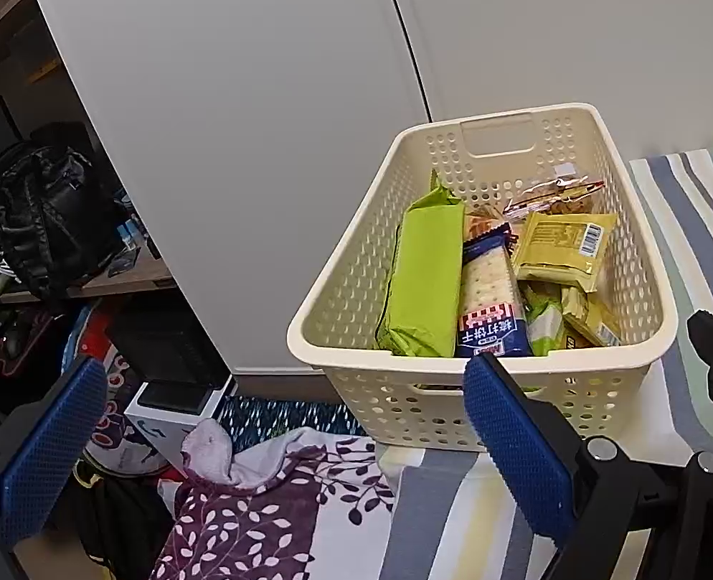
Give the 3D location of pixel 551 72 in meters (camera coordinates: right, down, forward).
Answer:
(0.211, -0.212, 0.385)

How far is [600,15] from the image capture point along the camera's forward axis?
1.094ft

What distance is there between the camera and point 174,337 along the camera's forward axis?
0.747 m

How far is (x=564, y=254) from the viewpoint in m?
0.251

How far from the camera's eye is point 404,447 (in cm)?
26.7

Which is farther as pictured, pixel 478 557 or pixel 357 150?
pixel 357 150

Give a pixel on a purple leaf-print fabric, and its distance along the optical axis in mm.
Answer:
[229,568], 571 mm

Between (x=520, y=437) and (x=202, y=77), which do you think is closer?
(x=520, y=437)

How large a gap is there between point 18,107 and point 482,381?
4.124 ft

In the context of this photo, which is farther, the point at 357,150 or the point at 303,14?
the point at 357,150

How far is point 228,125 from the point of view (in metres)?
0.483

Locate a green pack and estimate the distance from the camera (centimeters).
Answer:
[418,265], 25.4 centimeters

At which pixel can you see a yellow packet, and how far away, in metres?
[562,241], 0.258 metres

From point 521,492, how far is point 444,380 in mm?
101

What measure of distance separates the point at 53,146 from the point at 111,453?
699 millimetres

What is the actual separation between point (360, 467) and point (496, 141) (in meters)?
0.517

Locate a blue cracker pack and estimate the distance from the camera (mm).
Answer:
[490, 294], 257 mm

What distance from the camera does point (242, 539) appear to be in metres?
0.609

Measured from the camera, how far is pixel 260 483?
0.672 metres

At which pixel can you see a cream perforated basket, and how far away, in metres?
[343,294], 0.270 metres

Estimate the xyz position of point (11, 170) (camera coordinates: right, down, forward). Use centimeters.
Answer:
(-69.9, -22.9, 67.8)

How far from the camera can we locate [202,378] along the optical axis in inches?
31.87
